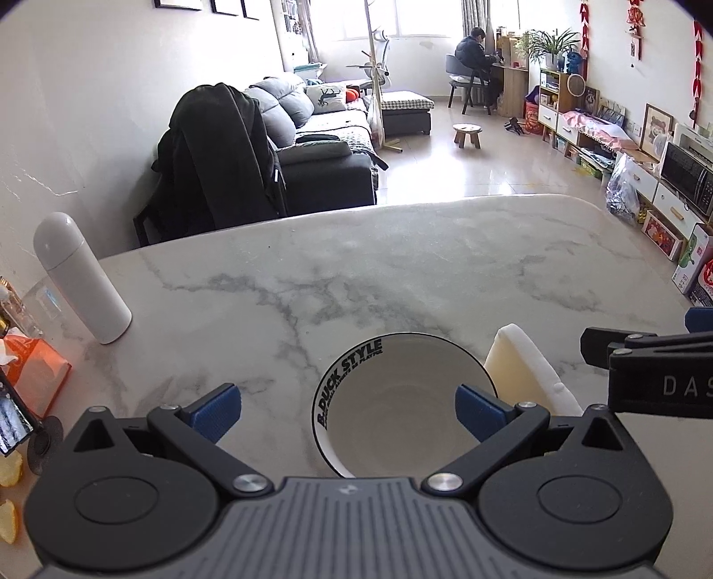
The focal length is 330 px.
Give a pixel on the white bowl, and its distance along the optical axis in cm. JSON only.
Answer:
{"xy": [403, 401], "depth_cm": 22.3}

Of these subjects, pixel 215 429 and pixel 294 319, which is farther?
pixel 294 319

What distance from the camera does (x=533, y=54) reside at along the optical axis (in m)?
2.31

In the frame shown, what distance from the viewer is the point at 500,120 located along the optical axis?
125.22 inches

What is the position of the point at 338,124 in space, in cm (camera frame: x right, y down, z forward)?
(-6.1, -129.5, 210.9)

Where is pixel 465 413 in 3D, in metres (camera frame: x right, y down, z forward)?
(0.046, 0.042, 0.118)

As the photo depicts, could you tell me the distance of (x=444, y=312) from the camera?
32.4 centimetres

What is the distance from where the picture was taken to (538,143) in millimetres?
2606

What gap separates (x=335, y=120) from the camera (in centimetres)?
223.2

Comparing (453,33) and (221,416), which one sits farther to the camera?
(453,33)

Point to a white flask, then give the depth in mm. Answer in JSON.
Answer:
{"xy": [80, 276], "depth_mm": 295}

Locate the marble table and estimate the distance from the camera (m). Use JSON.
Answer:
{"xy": [401, 276], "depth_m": 0.370}

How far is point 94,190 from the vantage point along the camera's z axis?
745 mm

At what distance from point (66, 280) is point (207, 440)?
366 millimetres

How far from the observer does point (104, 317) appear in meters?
0.34

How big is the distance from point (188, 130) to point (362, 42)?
391.4 cm

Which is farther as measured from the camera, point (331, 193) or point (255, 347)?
point (331, 193)

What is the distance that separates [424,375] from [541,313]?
17.4 centimetres

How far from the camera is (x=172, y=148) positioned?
0.89 metres

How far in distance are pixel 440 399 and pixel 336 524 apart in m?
0.18

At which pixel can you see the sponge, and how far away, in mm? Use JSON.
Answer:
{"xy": [530, 379], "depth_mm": 199}
